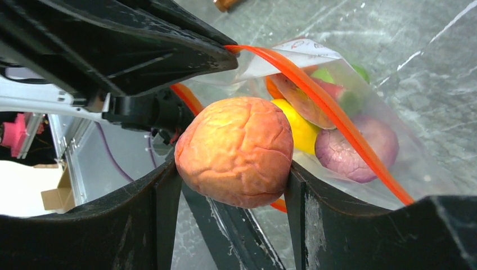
(1) What's the actual width across the peach-coloured toy fruit located at (234, 146)? Measure in millimetres.
Solution: 60 millimetres
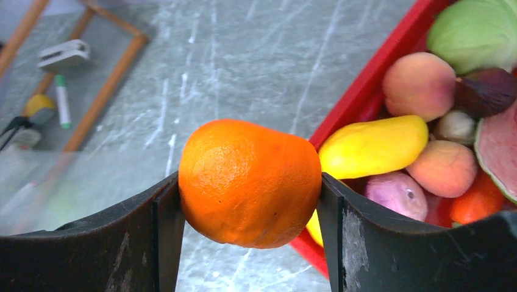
(2) What's the actual width across the food located at (250, 170)? Measure in millimetres.
Solution: 66 millimetres
